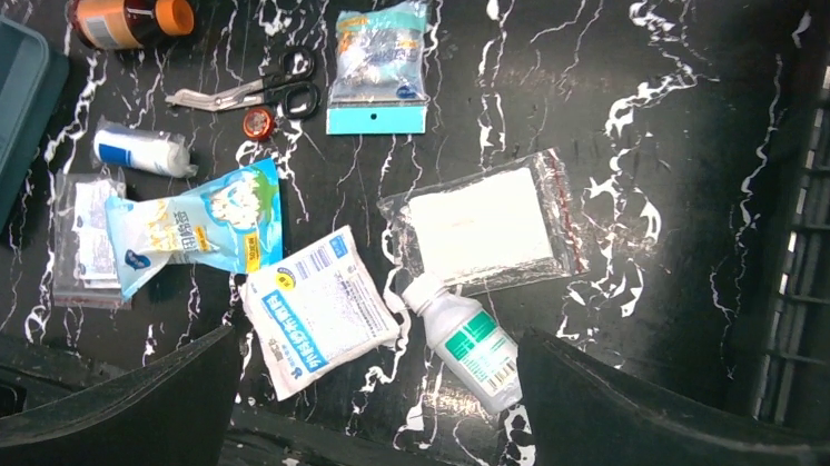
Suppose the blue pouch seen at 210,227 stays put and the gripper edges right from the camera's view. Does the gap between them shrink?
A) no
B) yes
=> A)
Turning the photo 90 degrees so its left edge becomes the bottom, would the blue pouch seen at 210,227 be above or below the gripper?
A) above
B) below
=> B)
